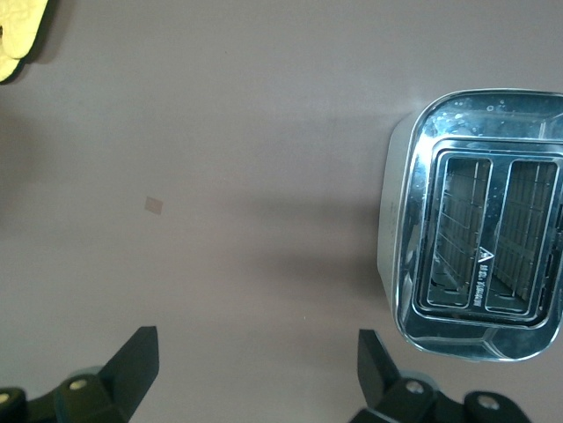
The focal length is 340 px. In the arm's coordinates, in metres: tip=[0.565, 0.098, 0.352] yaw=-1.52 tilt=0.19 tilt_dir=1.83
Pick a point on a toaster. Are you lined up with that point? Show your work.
Toaster: at (470, 242)
Where the gripper would land: (317, 216)
Gap right in the image ~ 0.157 m
Gap up in the image ~ 0.005 m (measured parallel to the ground, though from here the point appears below the landing spot)
Image right, in the arm's axes = (cos(yaw), sin(yaw)) = (cos(-1.52), sin(-1.52)) = (0.051, -0.999)
Image up, in the arm's axes = (-sin(yaw), cos(yaw)) = (0.999, 0.051)
Move = gap right * image right + gap up * image up = 0.157 * (0.051, -0.999) + 0.005 * (0.999, 0.051) = (0.013, -0.157) m
Target = tip + move = (0.565, 0.098) + (0.013, -0.157) = (0.578, -0.059) m
Length of the move = sqrt(0.013**2 + (-0.157)**2) = 0.158 m
Lined up (within 0.02 m)? 0.158 >= 0.02, so no
